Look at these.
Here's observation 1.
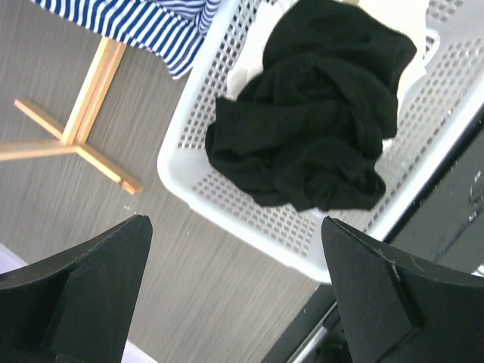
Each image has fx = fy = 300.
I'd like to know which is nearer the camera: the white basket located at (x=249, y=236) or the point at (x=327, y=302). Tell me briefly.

The white basket located at (x=249, y=236) is nearer.

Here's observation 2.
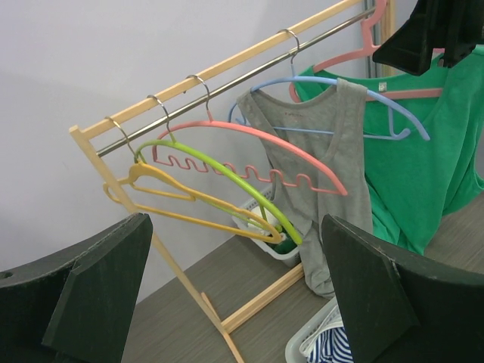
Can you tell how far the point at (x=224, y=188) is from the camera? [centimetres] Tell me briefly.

Roughly 89.4 cm.

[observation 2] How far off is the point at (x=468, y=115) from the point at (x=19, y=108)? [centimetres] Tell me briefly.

~83.6 cm

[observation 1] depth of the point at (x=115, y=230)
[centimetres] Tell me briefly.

Approximately 11.4 cm.

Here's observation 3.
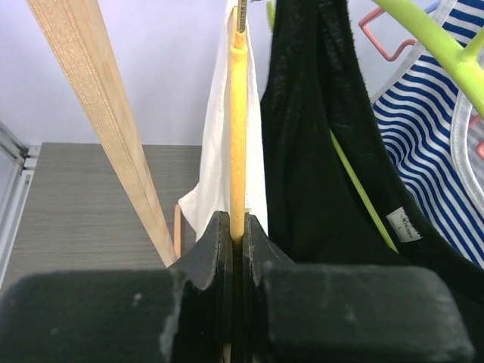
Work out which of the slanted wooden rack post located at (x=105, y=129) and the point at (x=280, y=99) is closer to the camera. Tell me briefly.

That's the slanted wooden rack post located at (x=105, y=129).

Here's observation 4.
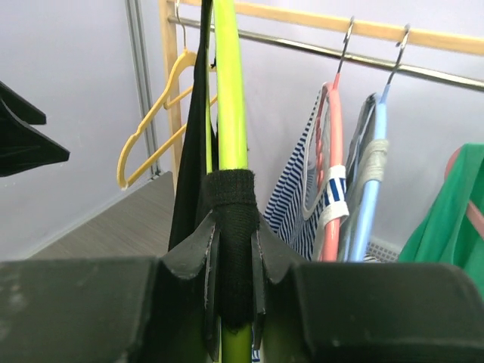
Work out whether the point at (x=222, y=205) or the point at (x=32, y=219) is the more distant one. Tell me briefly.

The point at (x=32, y=219) lies farther out.

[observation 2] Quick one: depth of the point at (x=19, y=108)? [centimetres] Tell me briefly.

Maybe 57.1 cm.

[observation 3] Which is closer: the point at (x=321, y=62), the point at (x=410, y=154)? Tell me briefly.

That's the point at (x=321, y=62).

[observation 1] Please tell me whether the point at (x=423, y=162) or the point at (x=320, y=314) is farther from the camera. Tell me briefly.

That would be the point at (x=320, y=314).

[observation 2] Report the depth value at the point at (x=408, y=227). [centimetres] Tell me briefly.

72.0 cm from the camera.

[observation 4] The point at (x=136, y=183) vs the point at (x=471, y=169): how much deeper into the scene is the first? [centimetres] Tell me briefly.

It's 63.2 cm deeper.

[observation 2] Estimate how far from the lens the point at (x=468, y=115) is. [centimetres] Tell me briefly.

51.9 cm from the camera.

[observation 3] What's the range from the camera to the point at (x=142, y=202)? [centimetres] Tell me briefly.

The camera is 21.3 cm from the point at (x=142, y=202).

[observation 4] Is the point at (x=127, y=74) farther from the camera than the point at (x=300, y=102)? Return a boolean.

true

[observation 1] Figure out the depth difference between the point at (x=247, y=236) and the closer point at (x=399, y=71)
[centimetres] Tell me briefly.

The point at (x=247, y=236) is farther by 8.1 cm.

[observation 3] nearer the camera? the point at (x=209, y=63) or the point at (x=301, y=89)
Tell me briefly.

The point at (x=301, y=89), it seems.

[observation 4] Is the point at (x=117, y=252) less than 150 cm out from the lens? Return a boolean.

true

